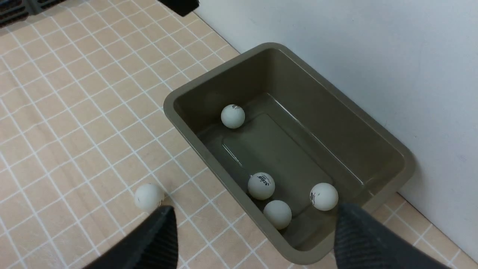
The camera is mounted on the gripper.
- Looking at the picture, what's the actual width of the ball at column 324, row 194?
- 3.9 centimeters.
